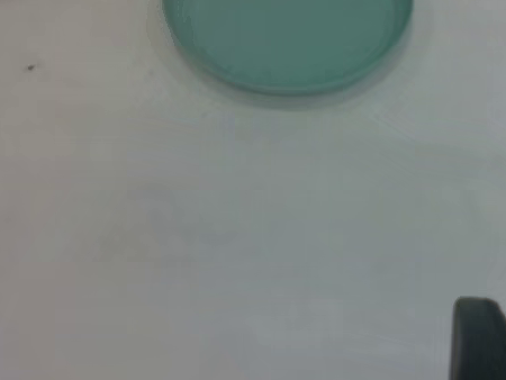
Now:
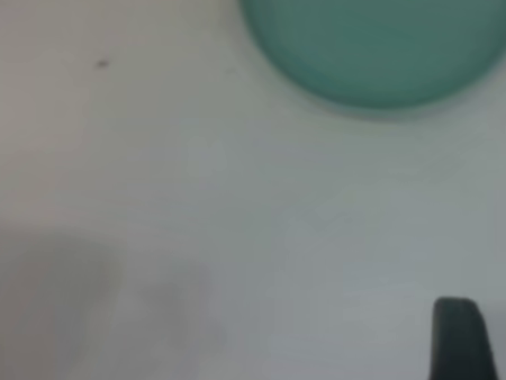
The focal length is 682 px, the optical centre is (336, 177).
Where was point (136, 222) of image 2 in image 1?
[43, 192]
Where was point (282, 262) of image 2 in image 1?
[188, 222]
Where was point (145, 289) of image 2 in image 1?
[47, 250]
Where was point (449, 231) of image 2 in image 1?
[341, 192]
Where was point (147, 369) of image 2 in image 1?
[43, 323]
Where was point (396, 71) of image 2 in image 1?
[292, 72]
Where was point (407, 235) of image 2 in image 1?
[305, 196]
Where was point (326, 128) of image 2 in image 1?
[231, 115]
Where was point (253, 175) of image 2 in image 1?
[161, 152]
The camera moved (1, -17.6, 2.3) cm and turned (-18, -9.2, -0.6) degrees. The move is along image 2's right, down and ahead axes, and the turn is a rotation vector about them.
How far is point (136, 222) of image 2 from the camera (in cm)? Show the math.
Match in image 1: (43, 192)
Lens distortion: small
With the camera's turn undone = (43, 192) rotated by (18, 9.2, 0.6) degrees = (157, -26)
Parallax in y = -26 − 222 = -248 px
Pixels from centre = -26 − 177 = -203 px
Depth = (focal length × move down − pixels from centre × move ahead) / parallax = (682 × (-17.6) − (-203) × 2.3) / (-248) = (-12003.2 − (-466.9)) / (-248) = -11536.3 / (-248) = 46.5 cm
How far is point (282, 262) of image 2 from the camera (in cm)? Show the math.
Match in image 1: (188, 222)
Lens distortion: small
With the camera's turn undone = (188, 222) rotated by (18, 9.2, 0.6) degrees = (299, 4)
Parallax in y = 4 − 262 = -258 px
Pixels from centre = 4 − 177 = -173 px
Depth = (focal length × move down − pixels from centre × move ahead) / parallax = (682 × (-17.6) − (-173) × 2.3) / (-258) = (-12003.2 − (-397.9)) / (-258) = -11605.3 / (-258) = 45.0 cm
